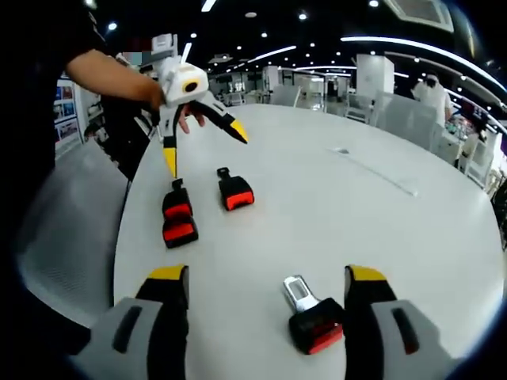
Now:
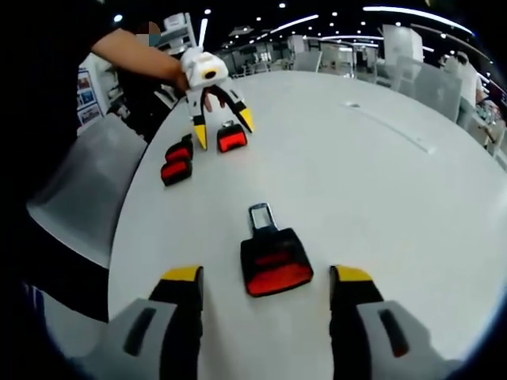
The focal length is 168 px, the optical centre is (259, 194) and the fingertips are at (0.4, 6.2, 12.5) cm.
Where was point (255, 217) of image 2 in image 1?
[291, 289]
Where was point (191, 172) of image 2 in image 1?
[197, 234]
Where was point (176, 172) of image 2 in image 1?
[182, 236]
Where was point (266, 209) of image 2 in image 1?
[301, 280]
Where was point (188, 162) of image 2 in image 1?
[191, 221]
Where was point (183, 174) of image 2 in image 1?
[190, 237]
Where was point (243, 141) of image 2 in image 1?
[251, 199]
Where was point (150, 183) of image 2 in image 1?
[144, 237]
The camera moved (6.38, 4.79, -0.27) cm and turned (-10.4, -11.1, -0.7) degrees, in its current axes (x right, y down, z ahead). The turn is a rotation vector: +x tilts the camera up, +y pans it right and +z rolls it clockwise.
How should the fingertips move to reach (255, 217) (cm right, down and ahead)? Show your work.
In image 1: (291, 289)
Lens distortion: significant, but it mostly cancels in the depth
Corrected for the turn = (291, 289) rotated by (10.4, 11.1, 0.7) degrees = (321, 257)
Shift in x = 321 - 255 = 66 px
Pixels from centre = 321 - 259 = 62 px
Depth = (focal length · move right - pixels from centre · move ahead) / shift = (168 · 6.38 - 62 · (-0.27)) / 66 = (1071.84 - (-16.74)) / 66 = 1088.58 / 66 = 16.5 cm
Right of the camera = (x - centre x) · depth / focal length = (255 - 259) · 16.5 / 168 = -0.4 cm
Down from the camera = (y - centre y) · depth / focal length = (217 - 194) · 16.5 / 168 = 2.3 cm
Offset = (right, down, depth) - fingertips = (-0.4, 2.3, 16.5) - (0.4, 6.2, 12.5) = (-0.8, -3.9, 4.0) cm
Between the fingers? no
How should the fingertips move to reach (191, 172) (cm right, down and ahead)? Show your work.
In image 1: (197, 234)
Lens distortion: small
Corrected for the turn = (197, 234) rotated by (10.4, 11.1, 0.7) degrees = (233, 201)
Shift in x = 233 - 191 = 42 px
Pixels from centre = 233 - 259 = -26 px
Depth = (focal length · move right - pixels from centre · move ahead) / shift = (168 · 6.38 - (-26) · (-0.27)) / 42 = (1071.84 - 7.02) / 42 = 1064.82 / 42 = 25.4 cm
Right of the camera ≈ -11.1 cm
Down from the camera ≈ -3.4 cm
Offset = (right, down, depth) - fingertips = (-11.1, -3.4, 25.4) - (0.4, 6.2, 12.5) = (-11.5, -9.6, 12.9) cm
Between the fingers? no
